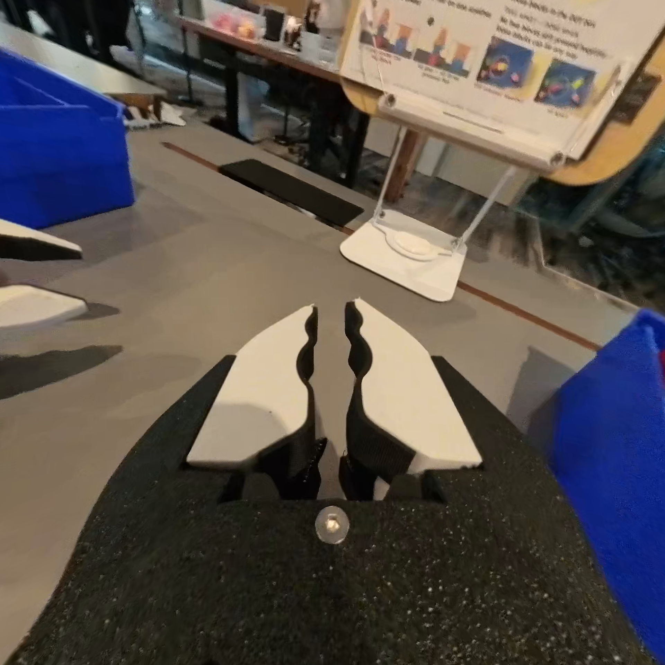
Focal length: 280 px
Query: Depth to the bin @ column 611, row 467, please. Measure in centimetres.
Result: I'd say 16.6cm.
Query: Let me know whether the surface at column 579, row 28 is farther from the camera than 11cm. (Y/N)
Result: Y.
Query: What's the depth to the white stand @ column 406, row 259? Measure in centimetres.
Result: 41.0cm from the camera.
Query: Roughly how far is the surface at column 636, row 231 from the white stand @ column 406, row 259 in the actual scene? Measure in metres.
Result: ~2.588m
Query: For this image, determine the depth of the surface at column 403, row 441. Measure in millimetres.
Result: About 66mm.
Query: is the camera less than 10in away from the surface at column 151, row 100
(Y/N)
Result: N.
